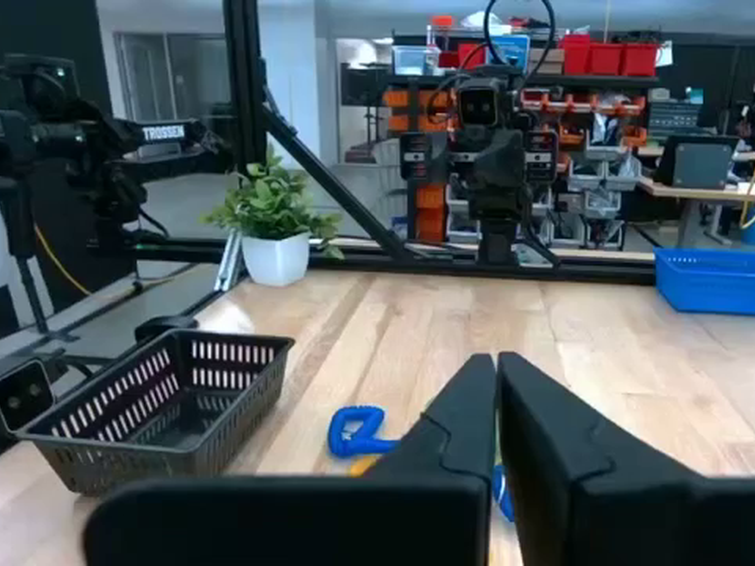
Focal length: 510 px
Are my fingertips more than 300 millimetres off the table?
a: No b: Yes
a
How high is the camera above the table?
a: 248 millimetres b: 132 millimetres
a
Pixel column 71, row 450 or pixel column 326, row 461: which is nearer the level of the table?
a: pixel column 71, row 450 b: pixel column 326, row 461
b
